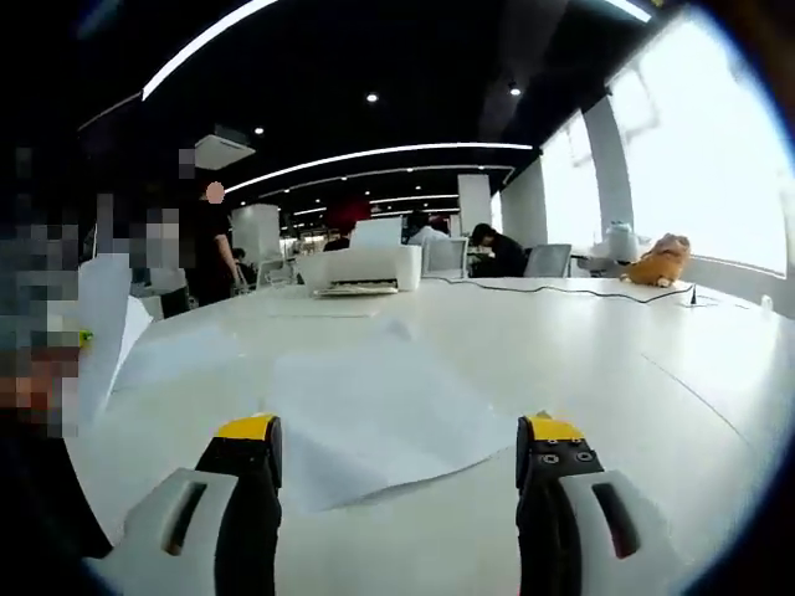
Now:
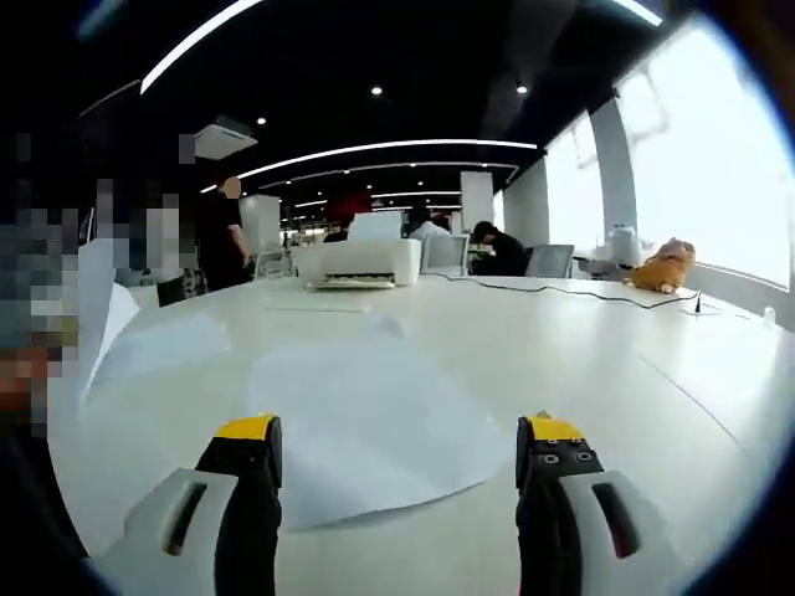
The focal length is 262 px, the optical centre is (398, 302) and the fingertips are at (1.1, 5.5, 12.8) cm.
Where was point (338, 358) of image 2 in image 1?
[349, 360]
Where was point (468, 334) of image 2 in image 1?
[470, 334]
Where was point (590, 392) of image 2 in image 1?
[590, 389]
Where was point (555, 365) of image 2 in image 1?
[555, 363]
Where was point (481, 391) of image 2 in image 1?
[483, 385]
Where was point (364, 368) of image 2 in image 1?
[374, 368]
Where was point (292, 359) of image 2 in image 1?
[305, 363]
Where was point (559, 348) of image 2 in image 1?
[559, 346]
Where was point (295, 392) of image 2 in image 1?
[309, 393]
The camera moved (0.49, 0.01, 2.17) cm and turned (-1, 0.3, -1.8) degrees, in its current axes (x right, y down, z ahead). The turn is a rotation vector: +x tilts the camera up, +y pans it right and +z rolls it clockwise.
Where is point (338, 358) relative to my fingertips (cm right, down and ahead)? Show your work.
Match in image 1: (349, 360)
Lens distortion: small
With the camera's turn undone = (349, 360) rotated by (1, -0.3, 1.8) degrees = (346, 354)
Shift in x = 346 - 338 = 8 px, too small to triangulate
Estimated depth ≈ 30.2 cm
Right of the camera ≈ -7.1 cm
Down from the camera ≈ 6.7 cm
From the fingertips = (right, down, depth) - fingertips = (-7.1, 6.7, 30.2) - (1.1, 5.5, 12.8) = (-8.2, 1.2, 17.4) cm
Between the fingers? no
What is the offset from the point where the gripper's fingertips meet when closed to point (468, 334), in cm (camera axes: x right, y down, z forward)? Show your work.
Match in image 1: (470, 334)
Lens distortion: small
With the camera's turn undone = (470, 334) rotated by (1, -0.3, 1.8) degrees = (467, 332)
Shift in y = 332 - 334 = -2 px, too small to triangulate
Estimated depth ≈ 36.7 cm
Right of the camera ≈ 10.2 cm
Down from the camera ≈ 4.7 cm
From the fingertips = (right, down, depth) - fingertips = (10.2, 4.7, 36.7) - (1.1, 5.5, 12.8) = (9.1, -0.8, 23.9) cm
Between the fingers? no
